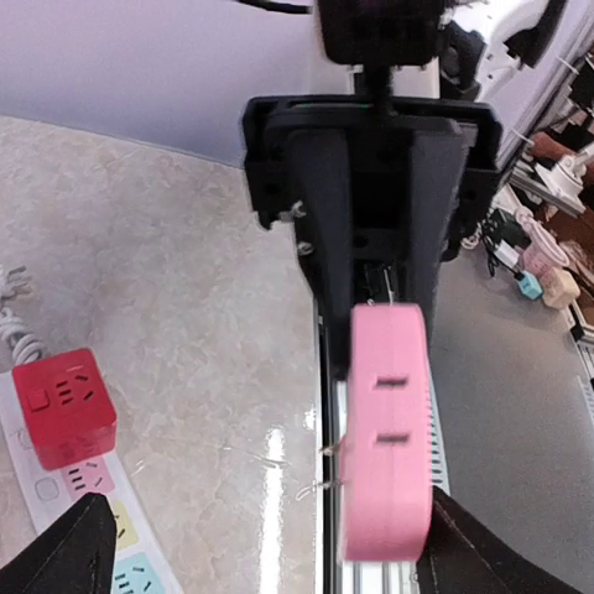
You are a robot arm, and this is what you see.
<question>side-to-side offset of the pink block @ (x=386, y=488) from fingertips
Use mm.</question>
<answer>For the pink block @ (x=386, y=488): 25 millimetres right.</answer>
